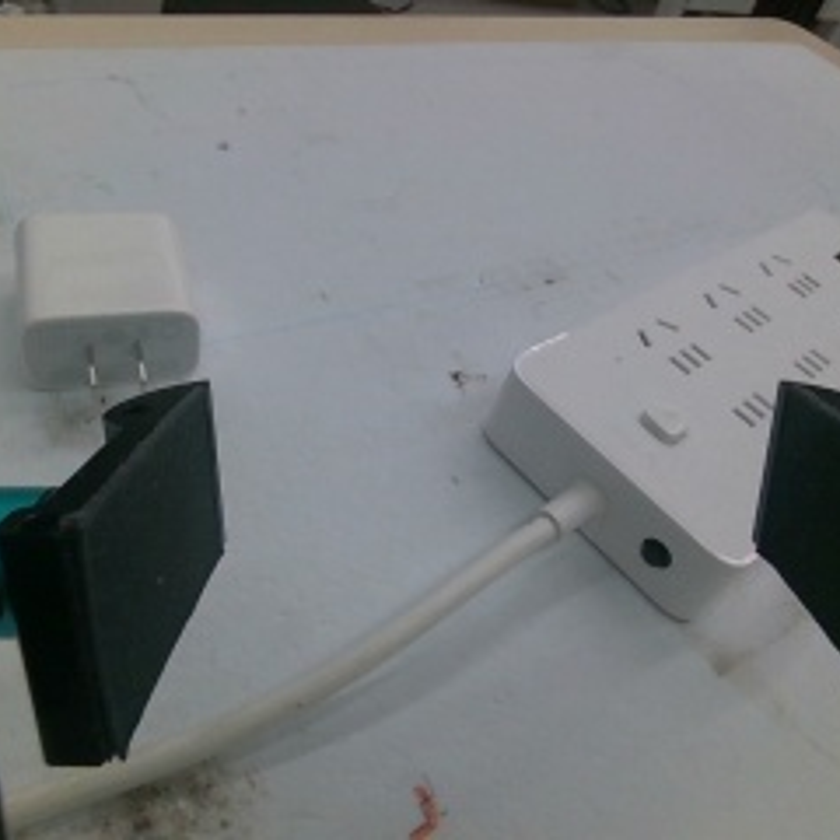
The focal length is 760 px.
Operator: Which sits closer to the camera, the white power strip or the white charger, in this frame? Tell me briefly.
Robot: Going with the white charger.
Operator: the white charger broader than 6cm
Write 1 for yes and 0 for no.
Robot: 0
